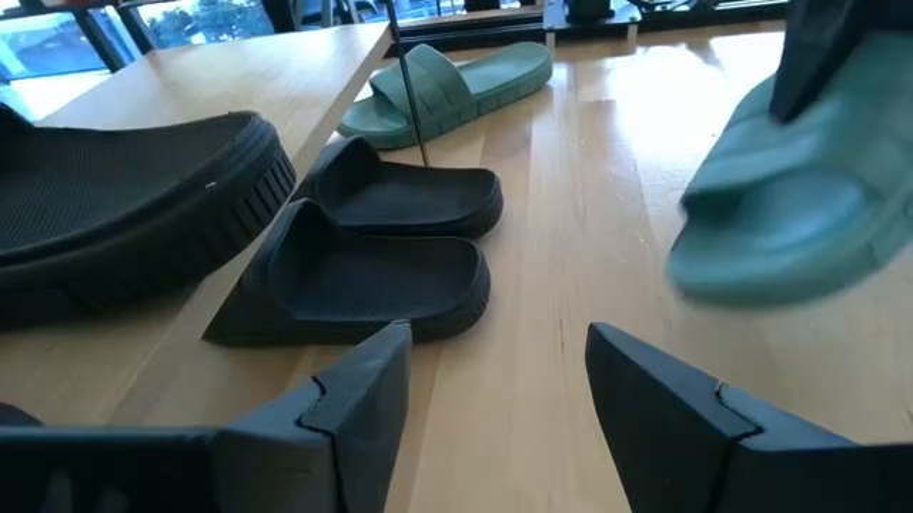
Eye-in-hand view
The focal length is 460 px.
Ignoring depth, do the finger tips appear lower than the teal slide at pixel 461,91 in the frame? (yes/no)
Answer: yes
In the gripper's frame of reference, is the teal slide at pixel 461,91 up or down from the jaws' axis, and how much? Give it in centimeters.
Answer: 5.8 up
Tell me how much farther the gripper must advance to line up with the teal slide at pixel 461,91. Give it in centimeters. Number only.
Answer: 41.2
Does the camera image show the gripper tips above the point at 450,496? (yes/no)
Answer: yes
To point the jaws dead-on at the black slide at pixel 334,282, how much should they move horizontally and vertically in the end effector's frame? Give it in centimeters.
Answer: 9.6 to the left, then 6.5 down
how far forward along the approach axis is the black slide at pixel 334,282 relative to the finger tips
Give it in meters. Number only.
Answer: 0.192
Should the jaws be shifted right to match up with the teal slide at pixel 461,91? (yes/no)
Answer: no
